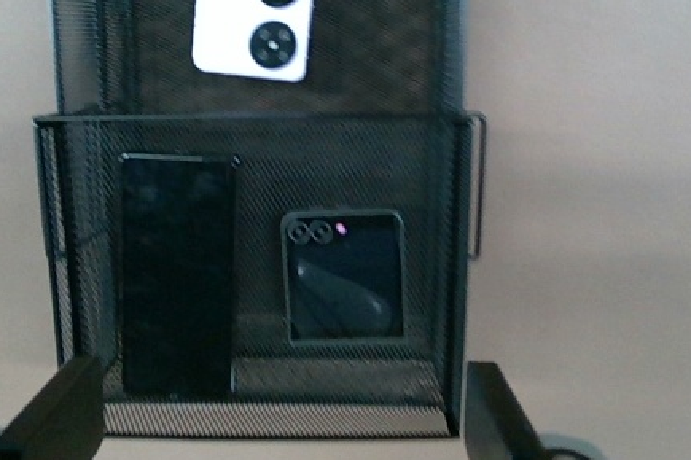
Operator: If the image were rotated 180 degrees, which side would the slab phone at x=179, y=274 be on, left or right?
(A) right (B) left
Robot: (A) right
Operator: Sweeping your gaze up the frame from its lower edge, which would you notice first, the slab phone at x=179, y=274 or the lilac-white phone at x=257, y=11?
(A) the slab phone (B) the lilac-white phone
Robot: (A) the slab phone
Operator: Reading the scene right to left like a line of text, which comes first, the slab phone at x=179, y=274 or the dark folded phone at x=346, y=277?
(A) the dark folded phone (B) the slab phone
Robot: (A) the dark folded phone
